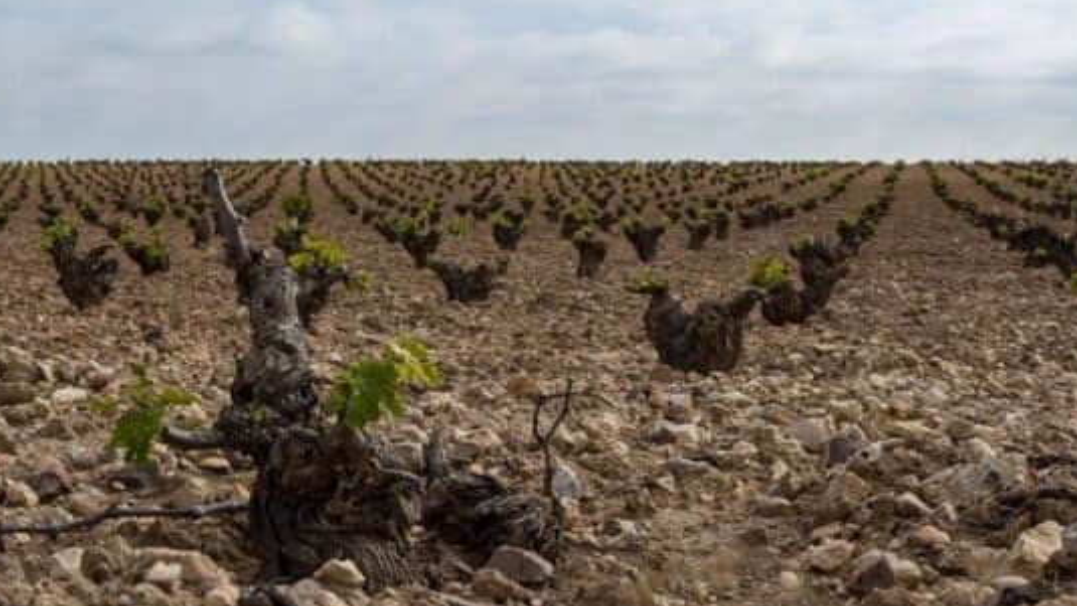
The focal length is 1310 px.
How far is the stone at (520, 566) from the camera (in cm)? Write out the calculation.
Endpoints: (488, 558), (552, 576)
Actual size ≈ 25.8 cm
Size in the image = √((552 − 488)² + (576 − 558)²) = 66 px
Depth = focal length × actual size / size in the image = 1310 × 25.8 / 66 = 512.1 cm
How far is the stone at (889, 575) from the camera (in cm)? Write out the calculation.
Endpoints: (847, 582), (922, 572)
Actual size ≈ 28.8 cm
Size in the image = √((922 − 847)² + (582 − 572)²) = 76 px
Depth = focal length × actual size / size in the image = 1310 × 28.8 / 76 = 496.4 cm
